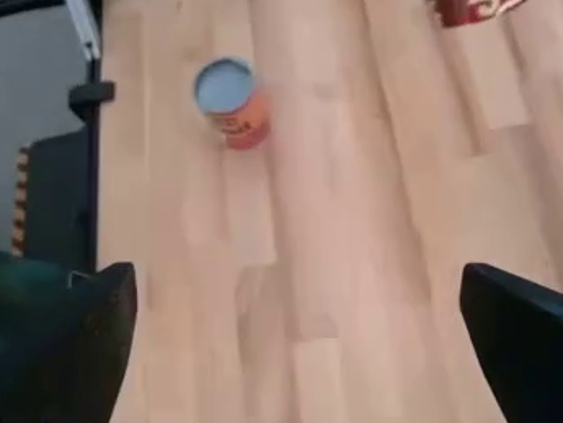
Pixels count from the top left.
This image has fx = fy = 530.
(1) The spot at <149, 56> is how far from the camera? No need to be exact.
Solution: 651mm
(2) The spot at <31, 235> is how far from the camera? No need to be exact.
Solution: 1531mm
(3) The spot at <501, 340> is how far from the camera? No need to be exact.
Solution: 96mm
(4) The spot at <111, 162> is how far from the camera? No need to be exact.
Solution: 607mm
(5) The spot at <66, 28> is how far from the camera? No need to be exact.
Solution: 1847mm
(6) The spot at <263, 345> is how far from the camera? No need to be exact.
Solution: 512mm
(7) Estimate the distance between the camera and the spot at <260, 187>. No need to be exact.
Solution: 567mm
